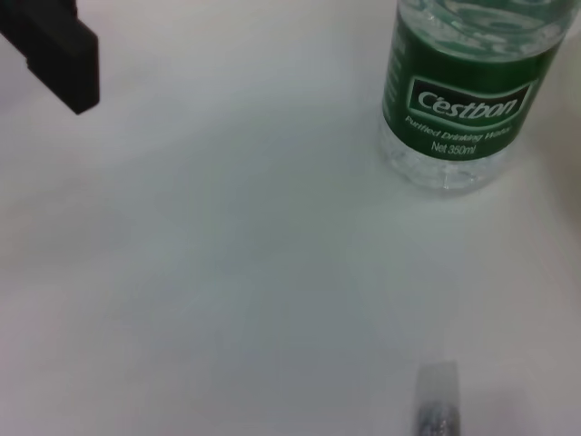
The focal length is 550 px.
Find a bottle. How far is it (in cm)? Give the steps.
Pixel: (470, 61)
Edges: (387, 76), (533, 98)
Span in pixels = sqrt((533 - 387)^2 + (98 - 76)^2) = 148 px
True span ≈ 5.3 cm
Depth = focal length * true span / span in pixels = 550 * 5.3 / 148 = 19.7 cm
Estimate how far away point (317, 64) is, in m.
0.292
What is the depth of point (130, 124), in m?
0.276
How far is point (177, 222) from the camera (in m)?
0.246
